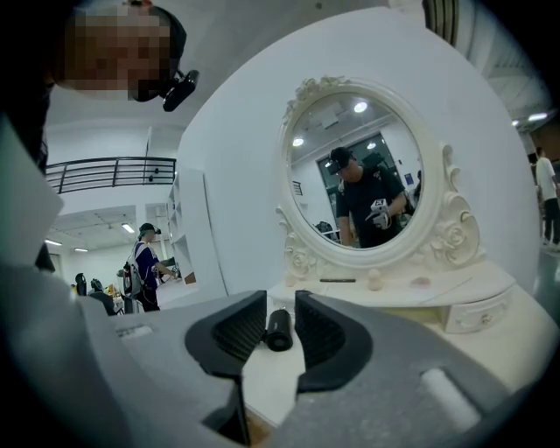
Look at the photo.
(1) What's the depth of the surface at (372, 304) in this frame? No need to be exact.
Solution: 26 centimeters
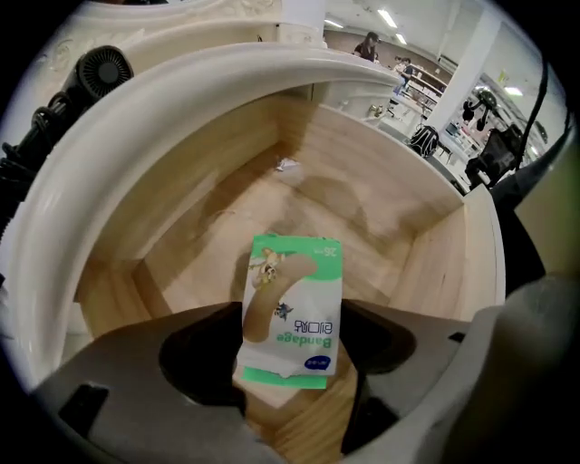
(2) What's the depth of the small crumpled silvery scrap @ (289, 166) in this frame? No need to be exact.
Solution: 17 centimeters
